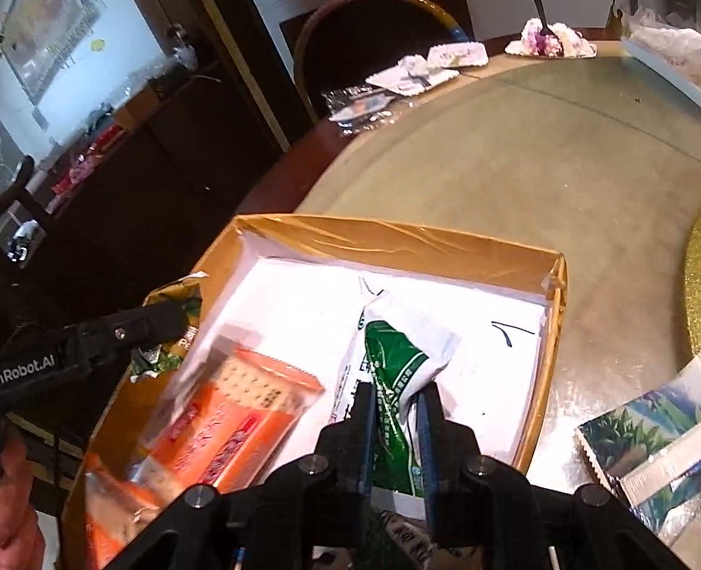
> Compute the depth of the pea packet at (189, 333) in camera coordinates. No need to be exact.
About 180 millimeters
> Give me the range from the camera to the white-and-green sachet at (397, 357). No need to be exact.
About 119 millimeters
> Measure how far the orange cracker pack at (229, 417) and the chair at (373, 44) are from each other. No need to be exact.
About 1498 millimeters
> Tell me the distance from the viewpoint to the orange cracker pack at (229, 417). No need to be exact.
About 176 millimeters
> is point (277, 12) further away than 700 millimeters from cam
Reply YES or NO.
YES
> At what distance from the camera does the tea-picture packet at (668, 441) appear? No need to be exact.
About 100 millimeters
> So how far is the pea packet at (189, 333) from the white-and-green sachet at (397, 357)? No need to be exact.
About 117 millimeters
